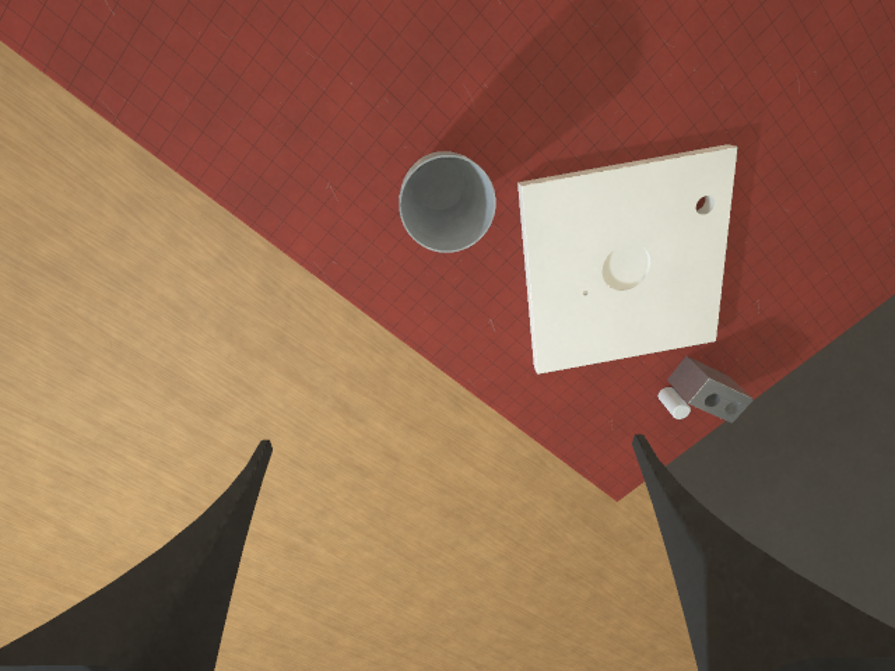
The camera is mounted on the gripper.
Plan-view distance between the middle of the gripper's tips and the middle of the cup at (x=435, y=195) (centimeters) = 3
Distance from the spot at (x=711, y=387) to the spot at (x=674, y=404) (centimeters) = 4
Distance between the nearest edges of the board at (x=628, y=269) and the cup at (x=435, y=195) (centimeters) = 4
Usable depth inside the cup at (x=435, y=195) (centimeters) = 8
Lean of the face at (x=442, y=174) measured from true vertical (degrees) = 90
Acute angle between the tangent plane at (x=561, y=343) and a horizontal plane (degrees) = 0
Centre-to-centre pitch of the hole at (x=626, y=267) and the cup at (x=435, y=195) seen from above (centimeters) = 20
